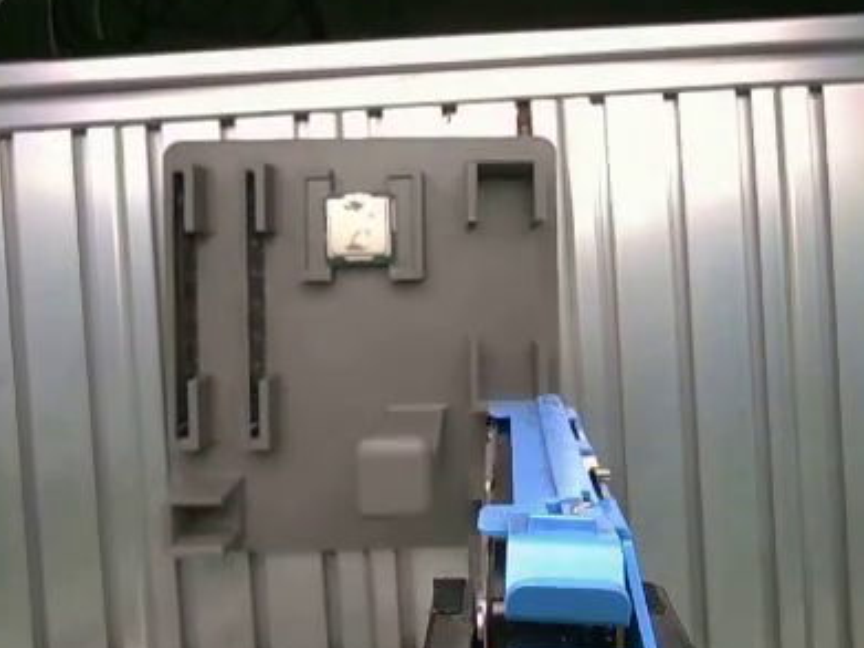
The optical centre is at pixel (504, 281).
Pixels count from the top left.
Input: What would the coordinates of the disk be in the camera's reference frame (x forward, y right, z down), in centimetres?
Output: (17.2, 0.8, 3.9)
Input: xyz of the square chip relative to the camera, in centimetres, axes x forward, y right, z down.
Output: (45.1, -7.6, -2.8)
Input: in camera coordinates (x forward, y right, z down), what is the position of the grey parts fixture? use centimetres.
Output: (46.6, -7.6, 5.5)
